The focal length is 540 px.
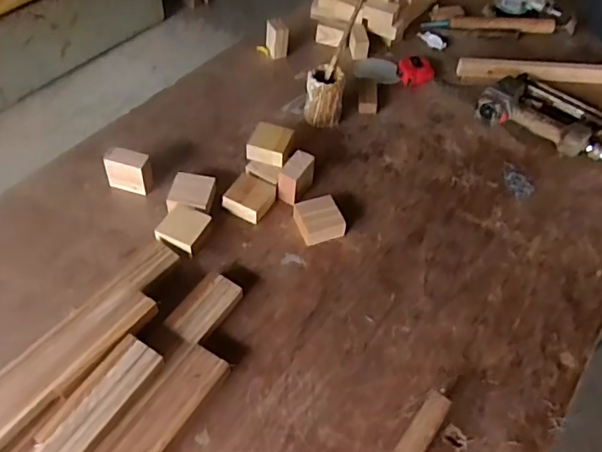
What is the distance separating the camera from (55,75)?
207.8 cm

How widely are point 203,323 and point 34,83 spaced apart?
1.746 meters

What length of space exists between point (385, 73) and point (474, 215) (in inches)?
13.59

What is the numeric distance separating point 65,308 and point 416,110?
0.681 metres

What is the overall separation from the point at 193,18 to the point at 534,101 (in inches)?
70.59

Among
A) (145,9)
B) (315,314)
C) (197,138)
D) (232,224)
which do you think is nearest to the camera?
(315,314)

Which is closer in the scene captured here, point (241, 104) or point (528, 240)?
point (528, 240)

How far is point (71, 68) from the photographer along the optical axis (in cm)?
211.4

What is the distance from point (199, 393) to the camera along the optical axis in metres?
0.634

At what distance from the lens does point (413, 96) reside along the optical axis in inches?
40.00

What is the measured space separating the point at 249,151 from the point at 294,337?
30.8 cm

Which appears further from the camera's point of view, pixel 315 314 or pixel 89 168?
pixel 89 168

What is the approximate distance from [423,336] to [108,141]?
586 millimetres

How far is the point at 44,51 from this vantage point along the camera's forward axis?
1.994m

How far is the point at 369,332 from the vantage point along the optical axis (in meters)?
0.721

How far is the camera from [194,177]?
0.830m

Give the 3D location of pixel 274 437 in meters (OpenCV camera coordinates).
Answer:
(-0.031, 0.247, 0.629)

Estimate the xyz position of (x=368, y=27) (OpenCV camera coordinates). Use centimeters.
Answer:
(13.5, -39.9, 108.0)

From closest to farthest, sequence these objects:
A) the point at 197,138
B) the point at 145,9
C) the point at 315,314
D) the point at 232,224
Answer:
the point at 315,314 → the point at 232,224 → the point at 197,138 → the point at 145,9

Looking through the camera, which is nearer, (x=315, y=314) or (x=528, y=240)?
(x=315, y=314)

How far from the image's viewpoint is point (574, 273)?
789 mm

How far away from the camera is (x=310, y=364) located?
0.687 m

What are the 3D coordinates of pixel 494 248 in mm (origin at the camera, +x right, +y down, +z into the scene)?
(294, 34, 817)
